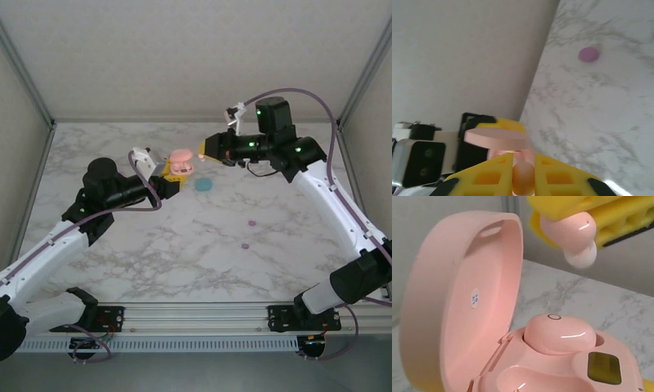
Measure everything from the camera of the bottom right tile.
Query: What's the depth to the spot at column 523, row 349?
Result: Approximately 8.5 cm.
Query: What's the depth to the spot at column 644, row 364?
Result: Approximately 52.0 cm.
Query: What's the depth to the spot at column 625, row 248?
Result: Approximately 73.8 cm.
